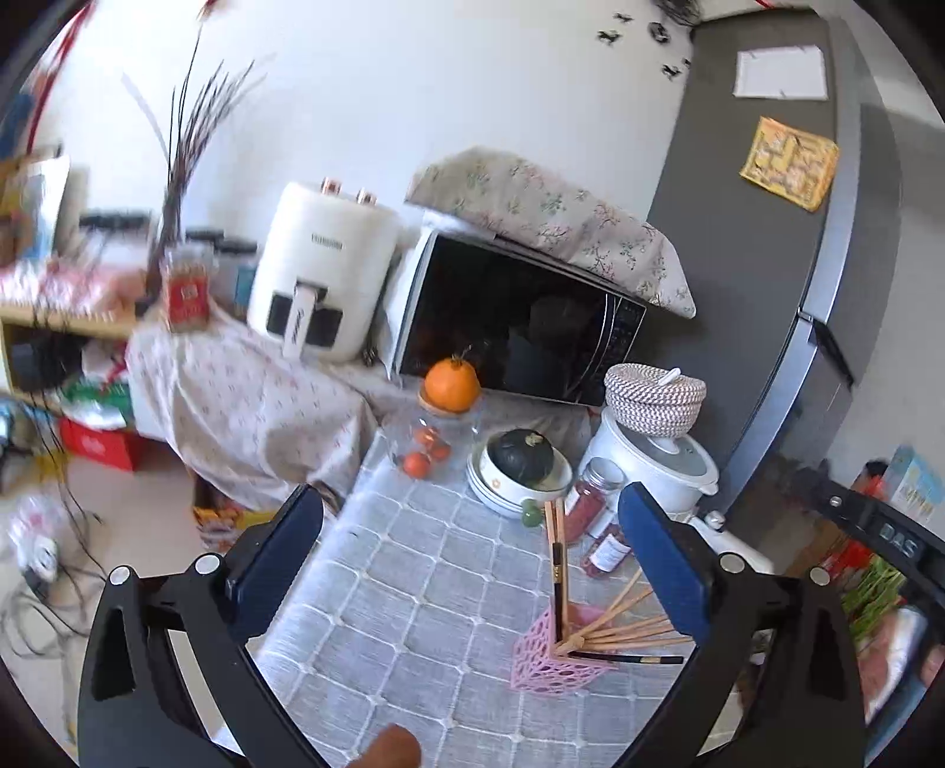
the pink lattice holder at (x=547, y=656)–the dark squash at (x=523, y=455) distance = 33 centimetres
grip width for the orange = 8 centimetres
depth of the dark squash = 55 centimetres
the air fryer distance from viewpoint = 54 centimetres
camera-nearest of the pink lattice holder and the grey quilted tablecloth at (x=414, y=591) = the pink lattice holder
